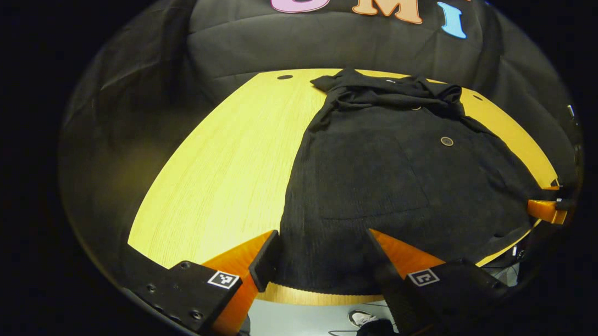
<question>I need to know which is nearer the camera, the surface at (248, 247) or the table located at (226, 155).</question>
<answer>the surface at (248, 247)</answer>
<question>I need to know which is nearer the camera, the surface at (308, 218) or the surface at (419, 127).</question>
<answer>the surface at (308, 218)</answer>
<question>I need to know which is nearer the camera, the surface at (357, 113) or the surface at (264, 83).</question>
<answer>the surface at (357, 113)</answer>
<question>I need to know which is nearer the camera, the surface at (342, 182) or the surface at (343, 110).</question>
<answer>the surface at (342, 182)</answer>
